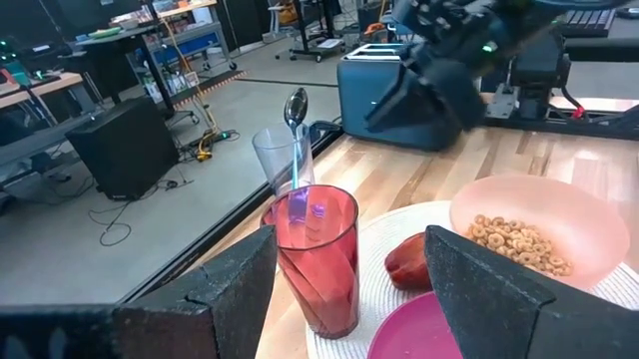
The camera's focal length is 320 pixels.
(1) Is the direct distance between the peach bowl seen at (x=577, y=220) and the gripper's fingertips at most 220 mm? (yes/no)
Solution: No.
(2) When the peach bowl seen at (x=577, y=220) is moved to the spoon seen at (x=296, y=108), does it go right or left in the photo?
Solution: Left.
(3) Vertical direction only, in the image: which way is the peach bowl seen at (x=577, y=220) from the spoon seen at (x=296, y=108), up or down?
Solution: Down.
